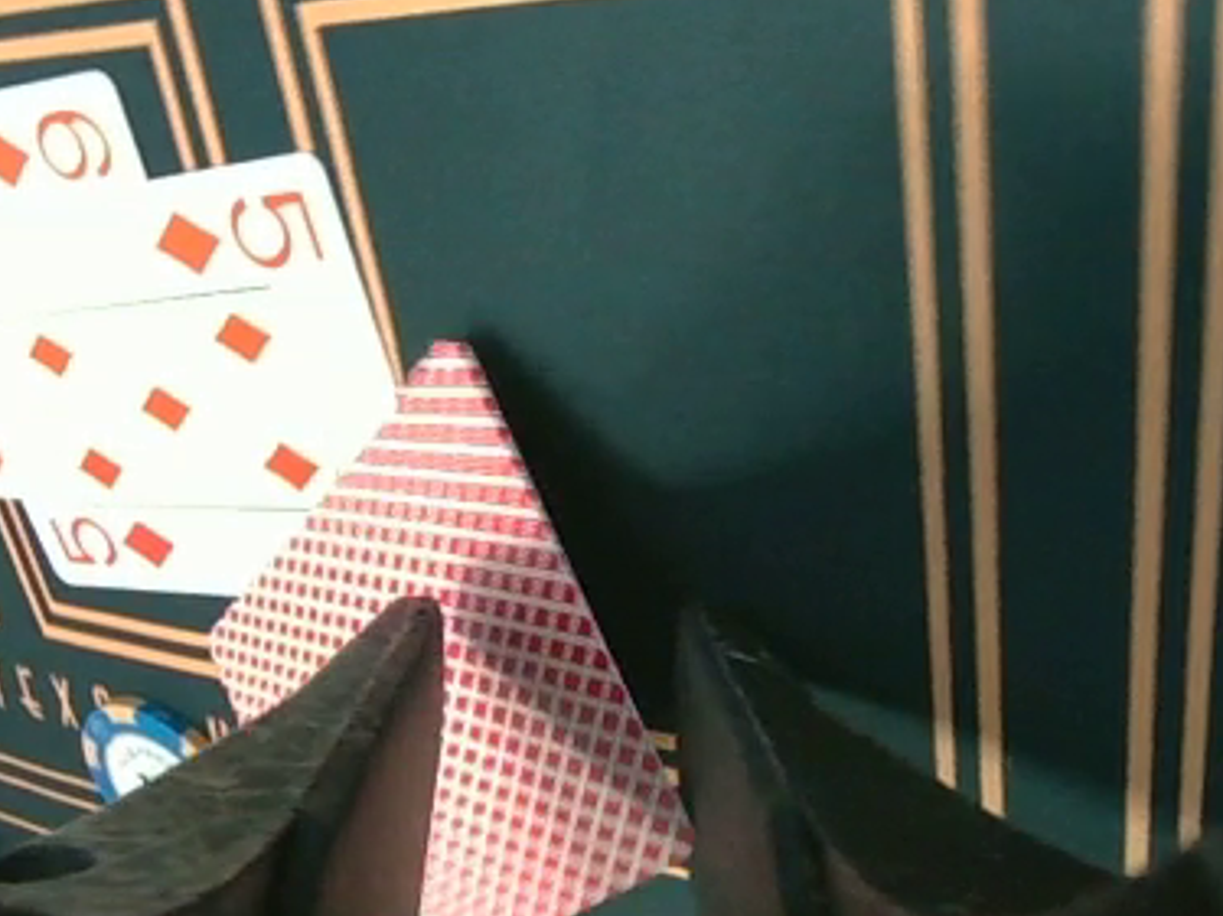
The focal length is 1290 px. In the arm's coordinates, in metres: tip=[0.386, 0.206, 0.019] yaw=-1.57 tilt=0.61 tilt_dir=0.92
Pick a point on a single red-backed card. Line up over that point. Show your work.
Single red-backed card: pixel (490, 640)
Going straight down, the gripper lands at: (568, 621)
Error right in the image ≈ -0.010 m
Error up in the image ≈ -0.006 m
Image right, in the arm's axes = (cos(yaw), sin(yaw)) = (cos(-1.57), sin(-1.57)) = (0.001, -1.000)
Image up, in the arm's axes = (-sin(yaw), cos(yaw)) = (1.000, 0.001)
Move = error right × image right + error up × image up = -0.010 × (0.001, -1.000) + (-0.006) × (1.000, 0.001) = (-0.006, 0.010) m
Goal = tip + move = (0.386, 0.206) + (-0.006, 0.010) = (0.380, 0.216) m
Length of the move = √((-0.006)² + 0.010²) = 0.012 m
Lined up to begin with (within 0.02 m)? 0.012 < 0.02, so yes
